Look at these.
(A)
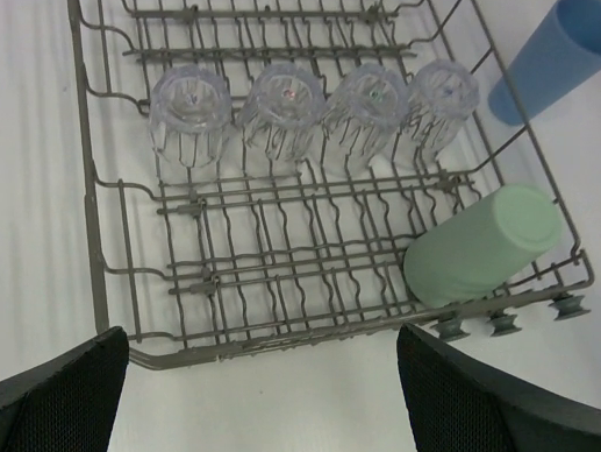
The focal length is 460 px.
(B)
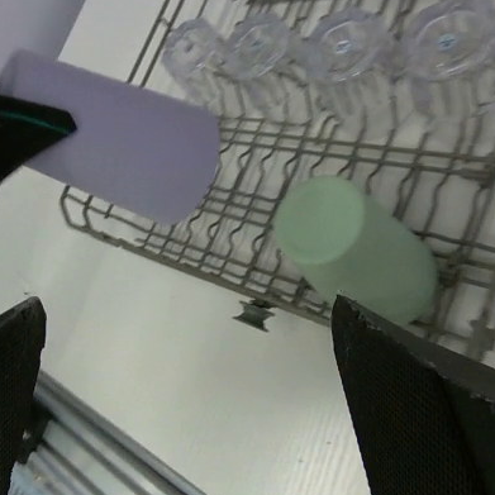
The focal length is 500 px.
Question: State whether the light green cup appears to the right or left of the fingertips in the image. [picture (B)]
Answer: right

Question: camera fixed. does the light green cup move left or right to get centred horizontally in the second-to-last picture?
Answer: left

